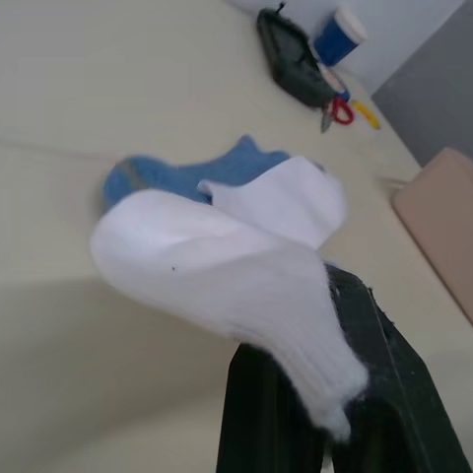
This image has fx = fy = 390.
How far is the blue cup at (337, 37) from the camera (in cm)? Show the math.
Real span: about 6.1 cm
Edge pixels: (326, 24), (349, 51)
Span in the image = sqrt((349 - 326)^2 + (51 - 24)^2) = 35 px
Distance = focal length * real span / span in the image = 390 * 6.1 / 35 = 68.0 cm
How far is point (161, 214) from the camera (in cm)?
10.1
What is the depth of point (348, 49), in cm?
69.8
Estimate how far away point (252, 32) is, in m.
0.548
